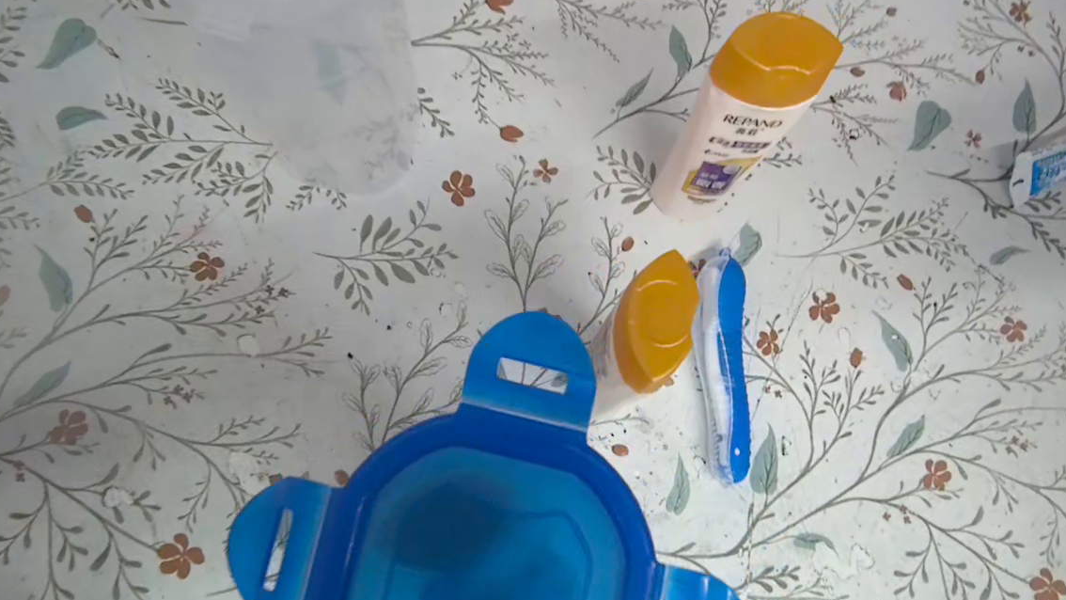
**Question:** Edge to edge, how wide is the white bottle @ 777,57? I need it in cm.
**Answer:** 3.9 cm

**Question:** Which is farther away in this picture, the white bottle @ 777,57 or the blue lid @ 477,598?
**Answer:** The white bottle

**Question:** how long is the thing, the white bottle @ 777,57
I need it in cm.
**Answer:** 10.8 cm

**Question:** From the blue lid @ 477,598, how far is the white bottle @ 777,57? I need it in cm.
**Answer:** 19.5 cm

